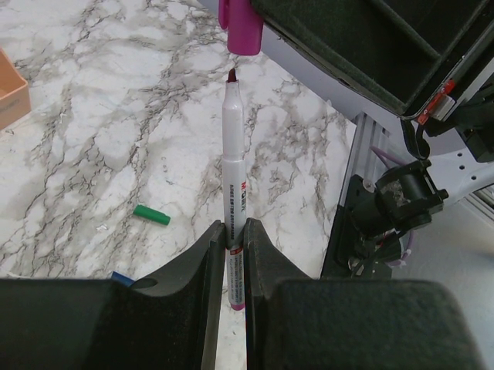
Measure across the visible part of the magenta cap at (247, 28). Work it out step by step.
Physical size: about 1.3 cm
Edge pixels: (221, 28), (262, 28)
Size in pixels = 262 - 221 = 41 px
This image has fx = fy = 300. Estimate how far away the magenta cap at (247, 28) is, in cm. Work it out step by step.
Distance from the camera = focal length * physical size / size in pixels = 300 * 1.3 / 41 = 9.5 cm
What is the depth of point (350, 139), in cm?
64.0
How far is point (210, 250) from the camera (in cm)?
10.2
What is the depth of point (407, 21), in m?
0.12
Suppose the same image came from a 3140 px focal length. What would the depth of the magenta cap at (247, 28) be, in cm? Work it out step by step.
Distance from the camera = focal length * physical size / size in pixels = 3140 * 1.3 / 41 = 99.6 cm
